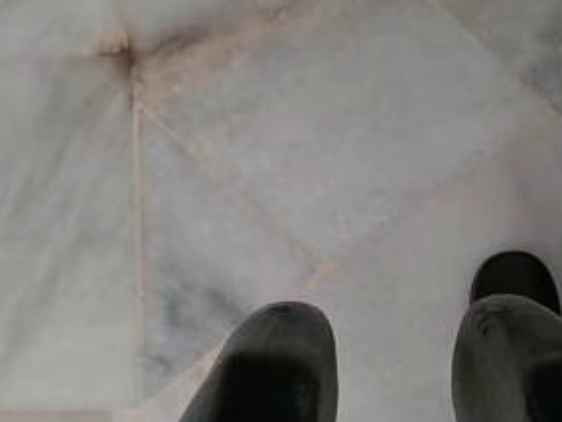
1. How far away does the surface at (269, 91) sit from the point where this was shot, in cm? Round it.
70 centimetres.
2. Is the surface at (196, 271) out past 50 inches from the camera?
No.
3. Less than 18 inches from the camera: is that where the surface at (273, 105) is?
No.
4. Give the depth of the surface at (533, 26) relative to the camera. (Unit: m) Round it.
0.66 metres.
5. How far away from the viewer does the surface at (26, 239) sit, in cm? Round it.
73 centimetres.
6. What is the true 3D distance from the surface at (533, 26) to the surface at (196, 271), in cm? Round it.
35 centimetres.
